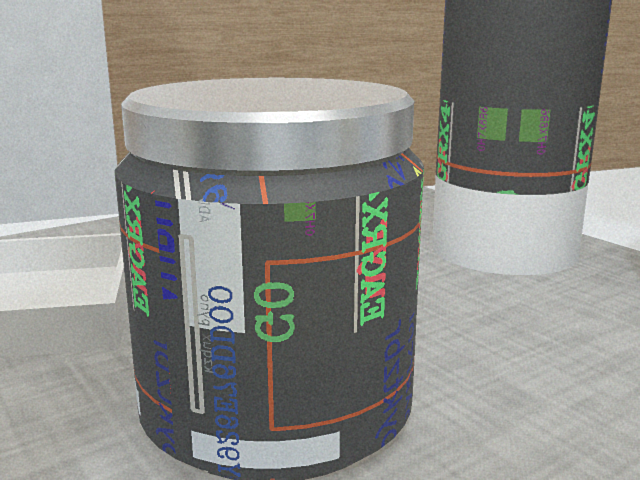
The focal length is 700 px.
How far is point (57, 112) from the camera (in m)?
1.24
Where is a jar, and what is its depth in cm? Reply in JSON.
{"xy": [271, 270], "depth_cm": 16.4}
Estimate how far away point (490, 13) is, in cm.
30.5
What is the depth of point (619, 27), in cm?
286.9
